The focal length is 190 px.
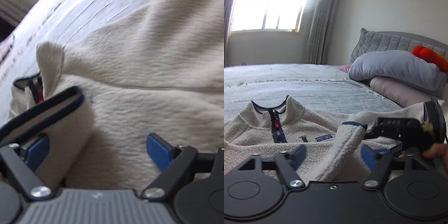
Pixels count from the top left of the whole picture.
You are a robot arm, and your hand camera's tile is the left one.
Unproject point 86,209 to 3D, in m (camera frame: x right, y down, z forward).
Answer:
(-0.007, 0.029, 0.052)

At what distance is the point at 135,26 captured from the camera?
8.38 inches

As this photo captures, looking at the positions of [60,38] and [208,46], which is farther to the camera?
[60,38]

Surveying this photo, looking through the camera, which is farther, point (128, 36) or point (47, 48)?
point (47, 48)

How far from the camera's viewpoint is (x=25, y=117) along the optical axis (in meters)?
0.124

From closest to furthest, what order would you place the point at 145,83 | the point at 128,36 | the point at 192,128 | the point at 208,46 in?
1. the point at 192,128
2. the point at 208,46
3. the point at 145,83
4. the point at 128,36

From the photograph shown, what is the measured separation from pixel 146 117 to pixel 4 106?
515 millimetres

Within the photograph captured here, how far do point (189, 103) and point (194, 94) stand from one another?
0.010 m

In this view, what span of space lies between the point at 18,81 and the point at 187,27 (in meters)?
0.357

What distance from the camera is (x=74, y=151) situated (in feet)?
0.541

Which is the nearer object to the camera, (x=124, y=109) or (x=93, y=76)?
(x=124, y=109)

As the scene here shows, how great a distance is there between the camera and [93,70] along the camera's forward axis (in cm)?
23.2

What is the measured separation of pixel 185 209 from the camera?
5.1 centimetres

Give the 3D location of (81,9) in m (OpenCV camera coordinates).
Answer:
(-0.072, -0.247, 0.415)

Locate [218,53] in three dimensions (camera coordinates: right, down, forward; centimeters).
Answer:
(8.7, -4.4, 13.4)

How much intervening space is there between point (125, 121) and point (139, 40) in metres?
0.087

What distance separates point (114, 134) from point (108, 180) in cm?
4.2

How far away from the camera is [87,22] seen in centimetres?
35.5

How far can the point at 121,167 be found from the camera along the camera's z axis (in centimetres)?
15.7

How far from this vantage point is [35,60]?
1.620ft

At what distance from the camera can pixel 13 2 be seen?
5.517 feet

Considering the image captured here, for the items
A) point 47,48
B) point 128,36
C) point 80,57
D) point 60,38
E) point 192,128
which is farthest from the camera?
point 60,38

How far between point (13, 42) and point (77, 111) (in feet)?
3.585
